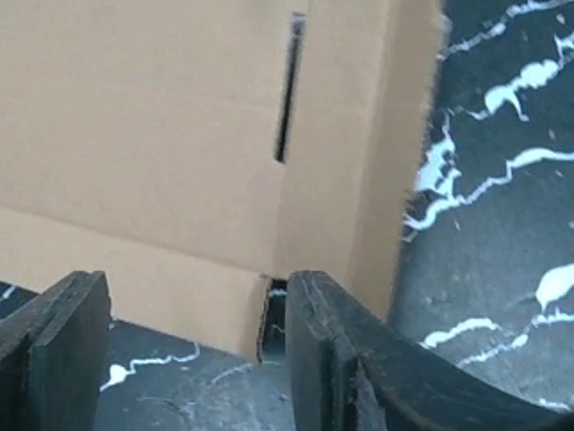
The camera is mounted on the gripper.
**Question:** Tell me how far into the scene pixel (444,97) sits, measured from the camera.
**Answer:** 0.267 m from the camera.

**Question:** How far away from the viewer does pixel (410,88) sit?
**Answer:** The camera is 0.196 m from pixel (410,88).

**Question:** Find the depth of pixel (136,394).
**Answer:** Depth: 0.266 m.

**Question:** I want the one farther from the camera, pixel (266,138) or pixel (6,40).
**Answer:** Pixel (6,40) is further.

